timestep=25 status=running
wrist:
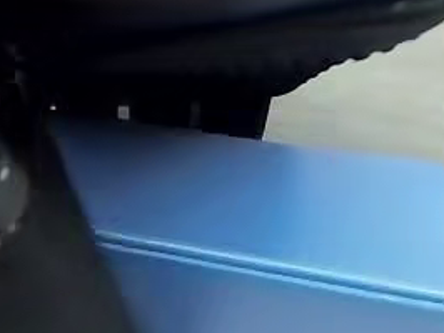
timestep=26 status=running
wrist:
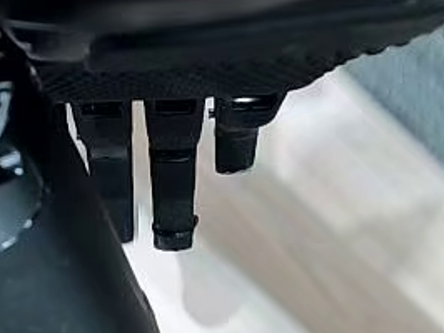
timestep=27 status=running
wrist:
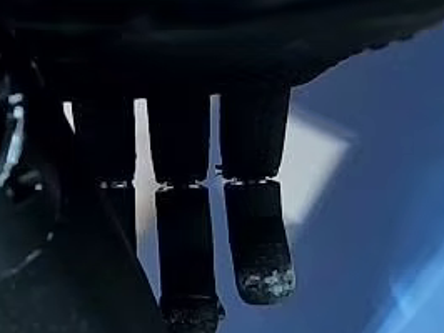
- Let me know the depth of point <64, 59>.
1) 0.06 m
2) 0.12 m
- 1
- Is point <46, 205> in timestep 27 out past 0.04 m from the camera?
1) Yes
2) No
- 1
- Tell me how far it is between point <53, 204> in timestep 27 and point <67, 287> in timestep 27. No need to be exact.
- 0.01 m.
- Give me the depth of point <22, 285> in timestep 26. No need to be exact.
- 0.06 m.
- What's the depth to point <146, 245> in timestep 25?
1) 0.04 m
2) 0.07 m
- 2
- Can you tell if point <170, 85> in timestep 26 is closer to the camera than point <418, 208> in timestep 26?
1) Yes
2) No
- 1
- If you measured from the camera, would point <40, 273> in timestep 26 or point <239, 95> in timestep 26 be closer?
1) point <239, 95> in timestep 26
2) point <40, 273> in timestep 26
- 2
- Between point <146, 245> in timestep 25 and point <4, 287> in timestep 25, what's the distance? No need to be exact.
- 0.02 m.
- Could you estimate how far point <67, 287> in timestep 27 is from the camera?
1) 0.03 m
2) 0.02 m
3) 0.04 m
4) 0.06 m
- 4
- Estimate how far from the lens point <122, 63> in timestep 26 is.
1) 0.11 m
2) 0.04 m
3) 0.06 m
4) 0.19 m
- 3
